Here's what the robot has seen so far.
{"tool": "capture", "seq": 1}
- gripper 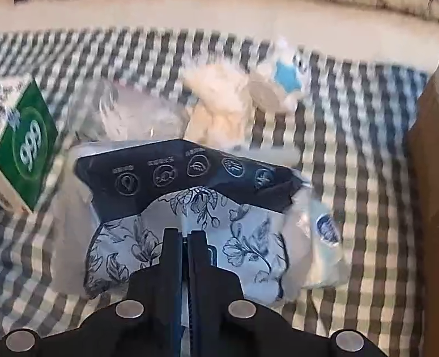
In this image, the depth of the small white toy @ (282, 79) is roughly 28.3 centimetres.
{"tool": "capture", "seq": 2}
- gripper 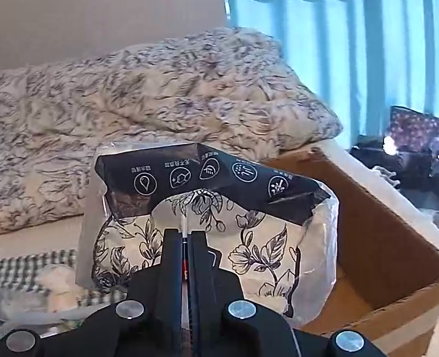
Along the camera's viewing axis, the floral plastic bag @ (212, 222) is 13.9 centimetres out.
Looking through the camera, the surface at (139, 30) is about 128.3 centimetres away.
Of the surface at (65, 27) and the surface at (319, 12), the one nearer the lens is the surface at (65, 27).
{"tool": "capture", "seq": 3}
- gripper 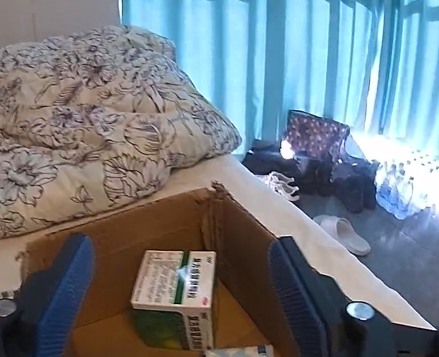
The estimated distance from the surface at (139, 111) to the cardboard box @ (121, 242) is 37.9 centimetres.
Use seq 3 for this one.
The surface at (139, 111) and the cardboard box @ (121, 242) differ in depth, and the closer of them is the cardboard box @ (121, 242).
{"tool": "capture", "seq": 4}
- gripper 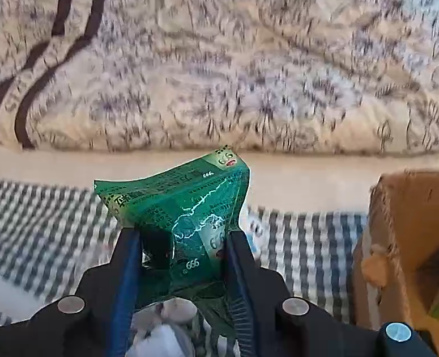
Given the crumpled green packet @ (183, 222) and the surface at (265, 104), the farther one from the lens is the surface at (265, 104).
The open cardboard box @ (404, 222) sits 31.3 centimetres from the camera.
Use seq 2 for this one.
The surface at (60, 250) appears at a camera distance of 57.0 centimetres.
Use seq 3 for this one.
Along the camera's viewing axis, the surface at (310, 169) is 176.2 centimetres out.
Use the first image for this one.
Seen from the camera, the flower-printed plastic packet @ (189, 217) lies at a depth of 13.7 centimetres.
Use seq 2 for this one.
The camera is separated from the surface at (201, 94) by 84.0 centimetres.
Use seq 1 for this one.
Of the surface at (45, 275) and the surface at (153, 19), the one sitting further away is the surface at (153, 19).
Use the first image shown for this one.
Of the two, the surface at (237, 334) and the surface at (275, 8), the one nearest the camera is the surface at (237, 334).
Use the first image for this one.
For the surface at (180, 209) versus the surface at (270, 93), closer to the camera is the surface at (180, 209).
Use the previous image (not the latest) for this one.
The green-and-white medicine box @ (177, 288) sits 33.3 centimetres from the camera.
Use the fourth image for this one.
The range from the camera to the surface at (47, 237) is 43.7 centimetres.
